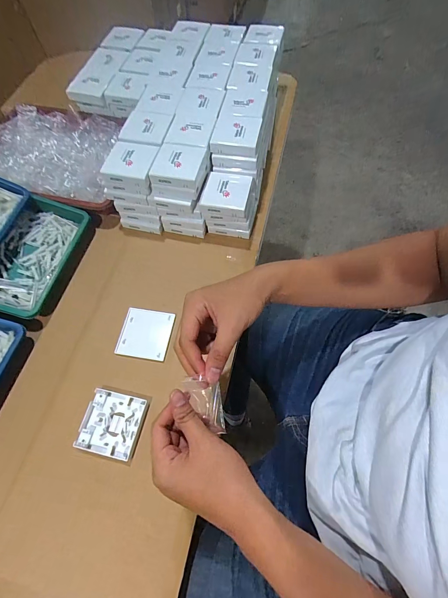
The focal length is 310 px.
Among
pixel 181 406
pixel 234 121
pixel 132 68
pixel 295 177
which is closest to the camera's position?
pixel 181 406

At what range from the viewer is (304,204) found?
1804 mm

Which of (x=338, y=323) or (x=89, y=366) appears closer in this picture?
(x=338, y=323)

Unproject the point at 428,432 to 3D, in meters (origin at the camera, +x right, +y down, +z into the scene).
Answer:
(0.168, 0.109, 0.251)

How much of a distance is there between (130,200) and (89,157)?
0.191 metres

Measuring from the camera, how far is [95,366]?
52.8 cm

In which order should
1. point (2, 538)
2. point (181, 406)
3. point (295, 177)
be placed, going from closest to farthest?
1. point (181, 406)
2. point (2, 538)
3. point (295, 177)

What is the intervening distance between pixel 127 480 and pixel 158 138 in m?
0.567

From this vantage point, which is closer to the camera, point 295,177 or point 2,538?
point 2,538

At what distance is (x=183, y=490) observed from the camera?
0.281 m

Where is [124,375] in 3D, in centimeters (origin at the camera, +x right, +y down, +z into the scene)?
(-16.6, 12.9, 51.4)

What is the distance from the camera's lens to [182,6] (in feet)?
6.283

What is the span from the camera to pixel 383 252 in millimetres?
386

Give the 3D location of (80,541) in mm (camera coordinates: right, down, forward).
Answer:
(-193, 327, 412)

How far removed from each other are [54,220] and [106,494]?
50.1 cm

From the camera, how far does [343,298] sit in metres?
0.393

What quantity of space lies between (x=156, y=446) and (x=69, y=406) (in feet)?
0.887

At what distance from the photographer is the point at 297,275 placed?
14.41 inches

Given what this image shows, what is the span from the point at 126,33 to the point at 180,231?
53.3 cm

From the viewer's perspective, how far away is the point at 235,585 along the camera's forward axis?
37.9cm

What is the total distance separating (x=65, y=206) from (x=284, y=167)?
53.17 inches

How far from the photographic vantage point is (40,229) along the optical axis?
23.88 inches

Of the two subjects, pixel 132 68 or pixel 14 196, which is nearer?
pixel 14 196
